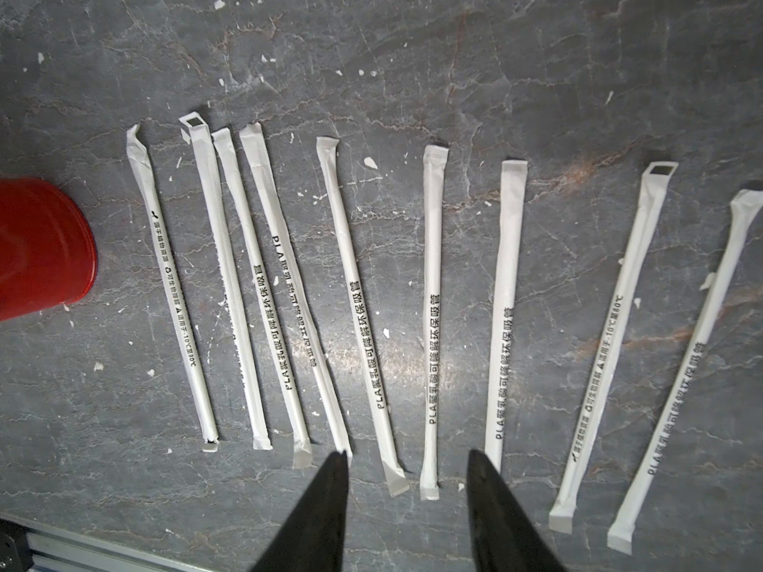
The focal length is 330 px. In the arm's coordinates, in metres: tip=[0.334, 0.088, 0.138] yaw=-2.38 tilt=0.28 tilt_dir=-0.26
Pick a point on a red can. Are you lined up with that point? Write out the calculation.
Red can: pixel (26, 237)
Going straight down, the gripper lands at: (442, 315)
Gap right in the picture ≈ -0.266 m
Gap up in the picture ≈ 0.047 m
Picture right, in the arm's axes = (cos(yaw), sin(yaw)) = (cos(-2.38), sin(-2.38)) = (-0.724, -0.690)
Picture up, in the arm's axes = (-sin(yaw), cos(yaw)) = (0.690, -0.724)
Move = gap right * picture right + gap up * picture up = -0.266 * (-0.724, -0.690) + 0.047 * (0.690, -0.724) = (0.225, 0.150) m
Goal = tip + move = (0.334, 0.088) + (0.225, 0.150) = (0.559, 0.238) m
Length of the move = sqrt(0.225^2 + 0.150^2) = 0.270 m
Lined up (within 0.02 m)? 0.270 >= 0.02, so no
